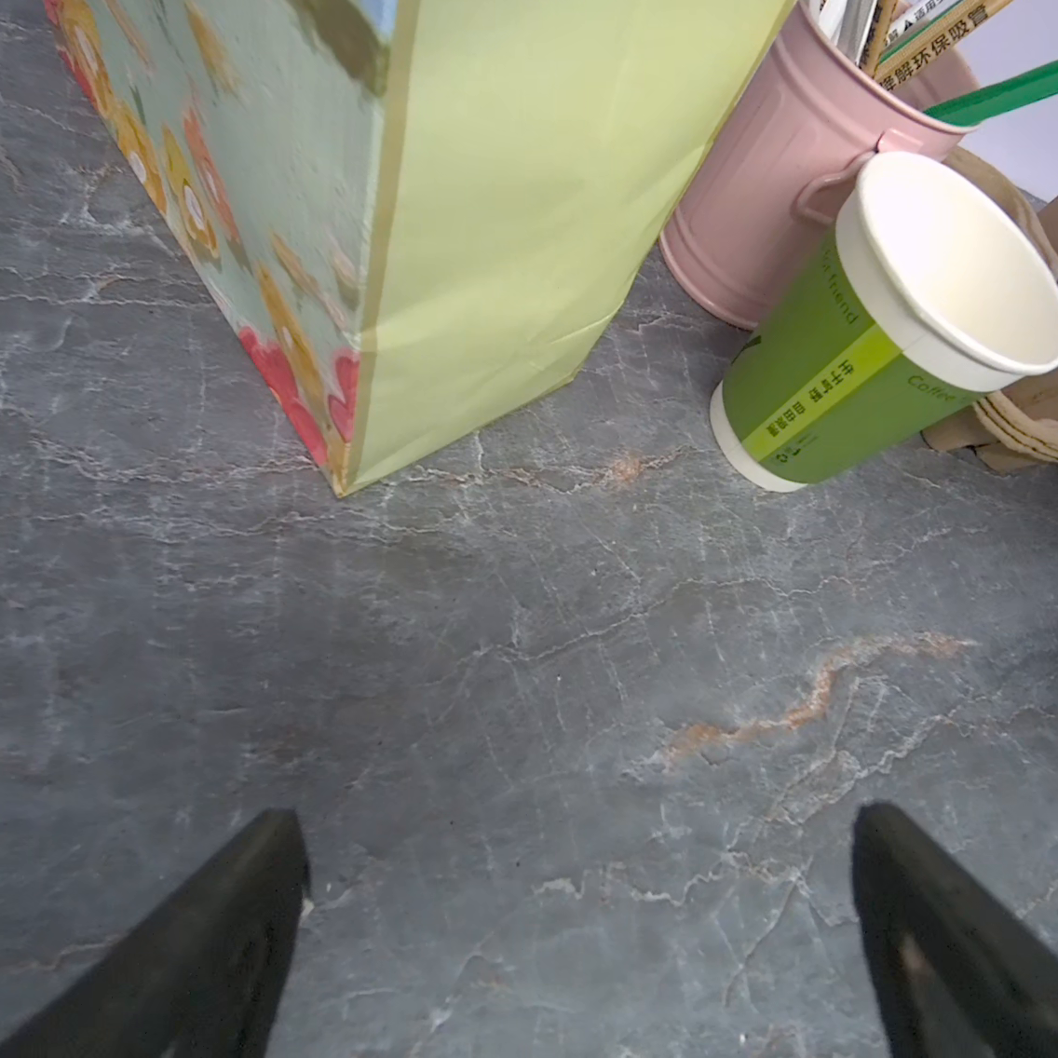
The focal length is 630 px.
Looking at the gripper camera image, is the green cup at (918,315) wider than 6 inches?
no
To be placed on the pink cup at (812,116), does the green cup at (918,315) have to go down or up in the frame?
up
